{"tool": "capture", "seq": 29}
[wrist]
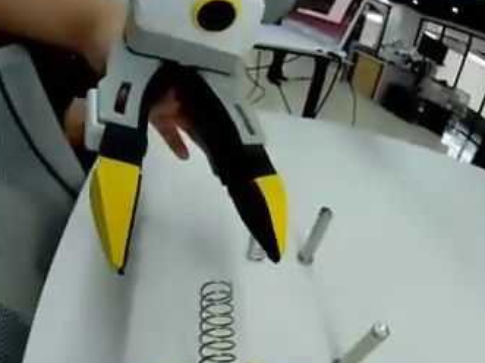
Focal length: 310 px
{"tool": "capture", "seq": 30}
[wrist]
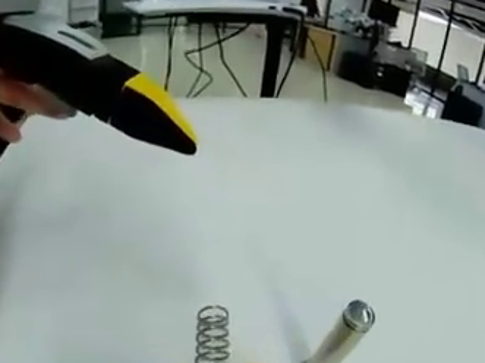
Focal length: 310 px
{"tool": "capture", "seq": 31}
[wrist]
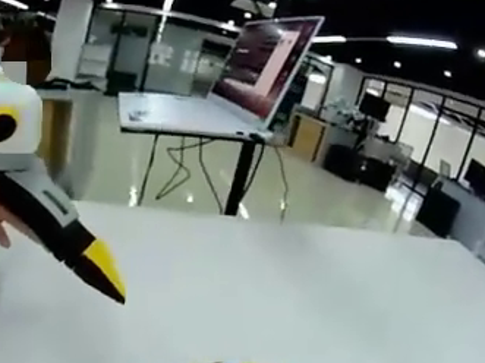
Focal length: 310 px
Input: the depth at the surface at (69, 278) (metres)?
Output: 0.29 m
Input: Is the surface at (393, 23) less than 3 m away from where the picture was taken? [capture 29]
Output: nope
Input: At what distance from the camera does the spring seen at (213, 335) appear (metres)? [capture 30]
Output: 0.14 m
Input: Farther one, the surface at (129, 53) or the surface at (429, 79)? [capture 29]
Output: the surface at (429, 79)
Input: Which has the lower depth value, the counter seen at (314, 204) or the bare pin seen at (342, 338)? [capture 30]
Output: the bare pin
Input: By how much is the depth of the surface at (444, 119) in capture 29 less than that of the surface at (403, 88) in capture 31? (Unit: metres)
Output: 1.13 m
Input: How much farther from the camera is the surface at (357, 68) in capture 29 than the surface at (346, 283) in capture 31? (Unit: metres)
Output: 4.37 m
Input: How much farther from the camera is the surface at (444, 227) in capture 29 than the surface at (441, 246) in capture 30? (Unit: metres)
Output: 0.18 m
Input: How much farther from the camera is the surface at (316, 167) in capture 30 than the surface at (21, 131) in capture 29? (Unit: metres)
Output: 0.07 m
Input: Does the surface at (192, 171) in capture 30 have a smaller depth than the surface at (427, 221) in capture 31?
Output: yep
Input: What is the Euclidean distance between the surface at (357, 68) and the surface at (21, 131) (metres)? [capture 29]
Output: 5.41 m
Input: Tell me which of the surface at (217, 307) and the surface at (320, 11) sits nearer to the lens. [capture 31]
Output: the surface at (217, 307)
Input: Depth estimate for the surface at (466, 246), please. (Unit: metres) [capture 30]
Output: 0.23 m
